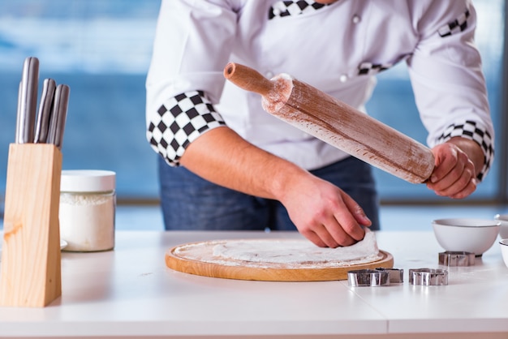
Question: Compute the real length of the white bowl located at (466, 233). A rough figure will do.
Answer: about 0.1 meters

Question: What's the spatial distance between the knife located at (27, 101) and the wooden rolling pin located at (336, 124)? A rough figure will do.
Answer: about 0.4 meters

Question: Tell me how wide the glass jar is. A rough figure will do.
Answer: about 0.1 meters

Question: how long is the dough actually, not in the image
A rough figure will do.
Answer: about 0.3 meters

